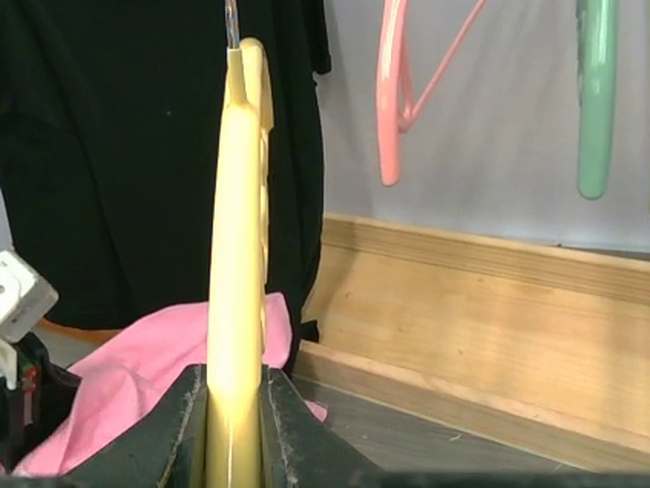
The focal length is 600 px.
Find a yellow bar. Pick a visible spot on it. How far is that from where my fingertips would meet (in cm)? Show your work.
Where the fingertips would meet: pixel (233, 380), depth ≈ 14.9 cm
Yellow bar: pixel (235, 478), depth ≈ 11.3 cm
Ahead = object depth − fingertip depth = 11.3 − 14.9 = -3.6 cm
Right of the fingertips ≈ 0.1 cm
Down from the fingertips ≈ 1.4 cm
Total distance = √(ahead² + right² + down²) = √((-3.6)² + 0.1² + 1.4²) = 3.9 cm
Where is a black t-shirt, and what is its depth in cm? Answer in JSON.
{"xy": [101, 28], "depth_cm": 43.9}
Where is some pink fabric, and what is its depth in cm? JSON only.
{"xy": [129, 373], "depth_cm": 48.5}
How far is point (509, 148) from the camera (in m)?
0.717
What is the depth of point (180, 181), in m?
0.518
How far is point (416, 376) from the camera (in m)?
0.589
